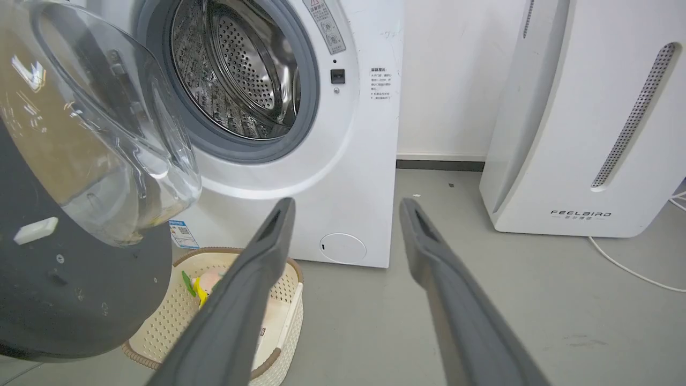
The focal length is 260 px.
Between point (627, 198) and point (442, 196), the one lying at greater depth is point (442, 196).
The distance from the camera to point (607, 192) is 596 mm.
As far as I can tell, point (564, 318) is 548 mm from the camera.
